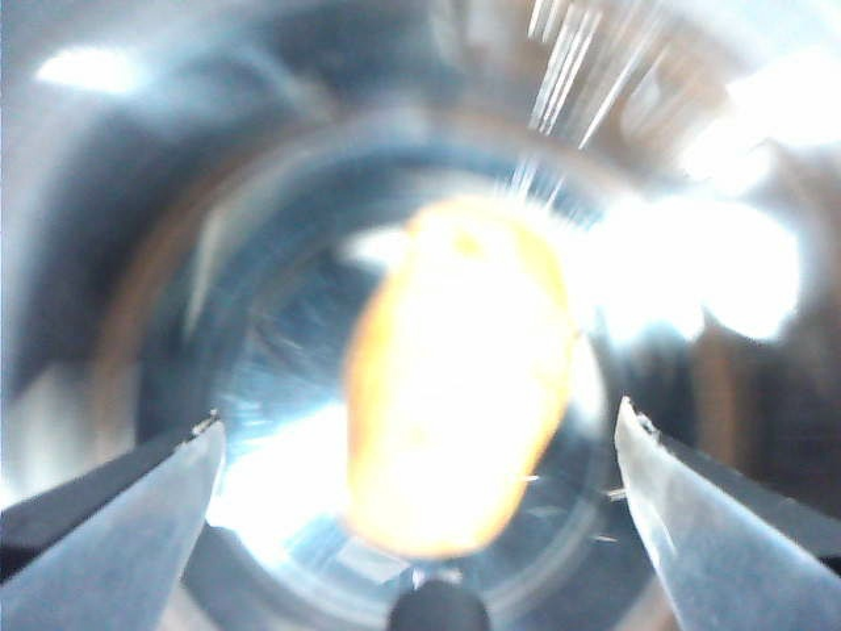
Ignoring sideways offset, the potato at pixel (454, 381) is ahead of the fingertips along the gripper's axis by 0.6 centimetres.
